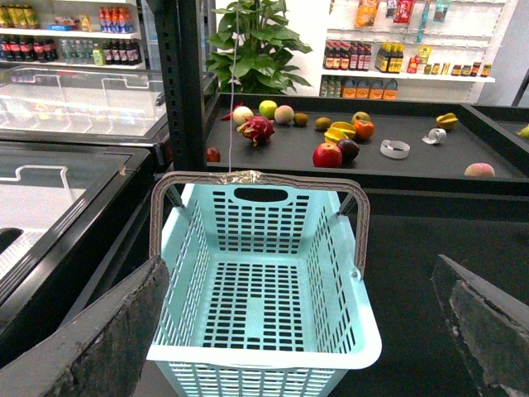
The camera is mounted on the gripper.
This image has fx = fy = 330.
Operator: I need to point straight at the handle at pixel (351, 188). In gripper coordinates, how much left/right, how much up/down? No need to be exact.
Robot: 10 cm to the right and 13 cm down
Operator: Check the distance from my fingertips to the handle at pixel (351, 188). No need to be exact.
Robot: 35 cm
